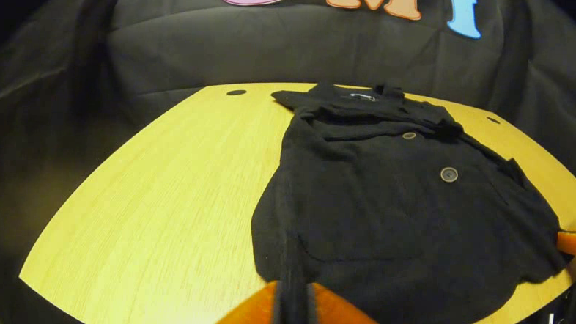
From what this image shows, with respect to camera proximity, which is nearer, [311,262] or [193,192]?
[311,262]

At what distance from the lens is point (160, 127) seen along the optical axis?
36.5cm

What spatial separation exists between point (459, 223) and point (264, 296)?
0.18m

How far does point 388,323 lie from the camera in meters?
0.10

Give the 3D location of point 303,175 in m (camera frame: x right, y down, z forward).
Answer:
(0.014, 0.014, 0.218)

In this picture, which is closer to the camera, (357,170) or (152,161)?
(357,170)

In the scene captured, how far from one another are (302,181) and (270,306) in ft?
0.44

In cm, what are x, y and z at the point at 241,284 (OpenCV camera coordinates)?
(-3.0, 8.6, 12.5)

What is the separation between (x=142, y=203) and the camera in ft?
0.62

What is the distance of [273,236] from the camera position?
6.16 inches

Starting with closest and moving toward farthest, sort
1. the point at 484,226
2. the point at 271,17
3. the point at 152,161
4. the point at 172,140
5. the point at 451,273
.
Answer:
1. the point at 451,273
2. the point at 484,226
3. the point at 152,161
4. the point at 172,140
5. the point at 271,17

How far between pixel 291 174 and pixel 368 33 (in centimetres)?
68.6

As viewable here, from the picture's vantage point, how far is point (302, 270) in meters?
0.13

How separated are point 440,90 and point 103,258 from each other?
1006 mm

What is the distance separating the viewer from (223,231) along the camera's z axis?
16.5 cm

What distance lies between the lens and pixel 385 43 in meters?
0.63

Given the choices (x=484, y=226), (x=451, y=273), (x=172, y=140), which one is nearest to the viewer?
(x=451, y=273)

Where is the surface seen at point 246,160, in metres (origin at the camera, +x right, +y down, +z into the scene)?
(-0.047, -0.003, 0.259)

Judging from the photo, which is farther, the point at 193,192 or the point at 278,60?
the point at 278,60

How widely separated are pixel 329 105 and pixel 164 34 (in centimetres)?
66.2

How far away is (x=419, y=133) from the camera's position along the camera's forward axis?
1.022 ft

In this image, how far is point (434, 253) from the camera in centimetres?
13.7
